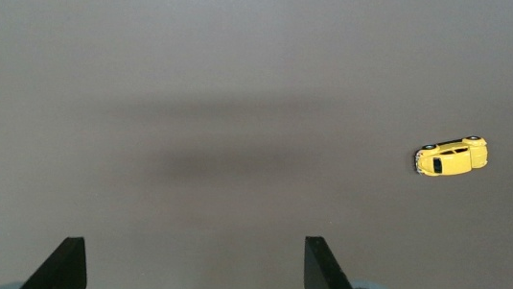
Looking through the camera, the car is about 21.8 in away.
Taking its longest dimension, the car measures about 4.3 in.
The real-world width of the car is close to 2.0 in.
